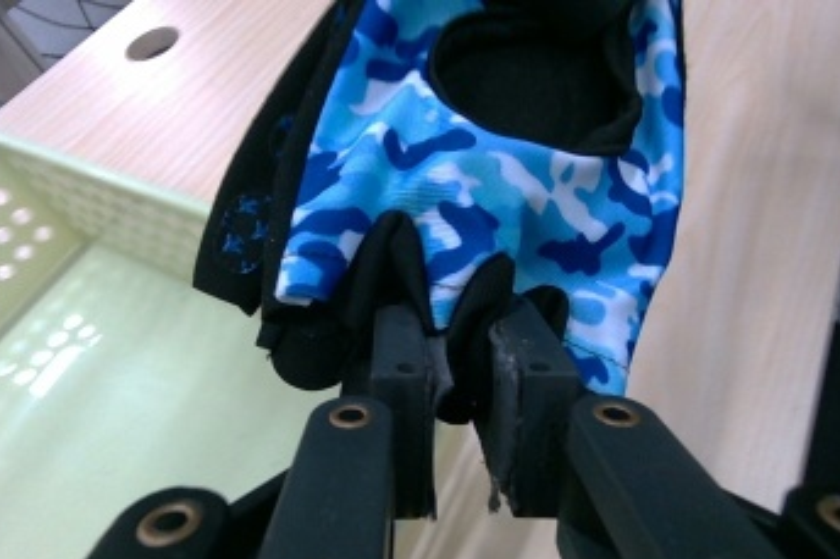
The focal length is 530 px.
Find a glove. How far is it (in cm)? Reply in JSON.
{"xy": [455, 176], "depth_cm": 9.0}
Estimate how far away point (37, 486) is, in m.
0.246
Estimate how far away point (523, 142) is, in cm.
9.1
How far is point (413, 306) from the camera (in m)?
0.090
